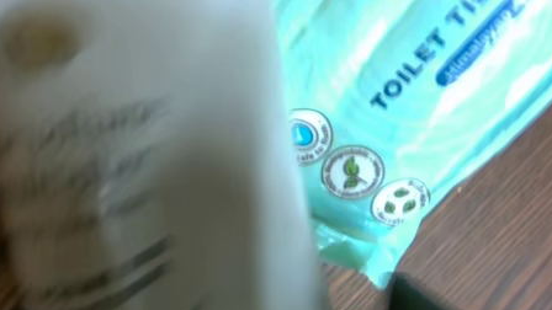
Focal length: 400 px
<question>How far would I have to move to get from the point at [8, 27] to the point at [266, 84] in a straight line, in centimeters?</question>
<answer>5.5</answer>
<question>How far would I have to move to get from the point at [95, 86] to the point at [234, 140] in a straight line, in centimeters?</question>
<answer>3.2</answer>
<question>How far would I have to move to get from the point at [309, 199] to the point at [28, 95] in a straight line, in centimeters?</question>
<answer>6.7</answer>
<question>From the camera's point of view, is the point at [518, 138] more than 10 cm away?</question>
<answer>yes</answer>
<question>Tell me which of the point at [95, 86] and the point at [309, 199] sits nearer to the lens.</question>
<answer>point at [95, 86]</answer>
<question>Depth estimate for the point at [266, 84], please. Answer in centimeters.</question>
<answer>9.1</answer>
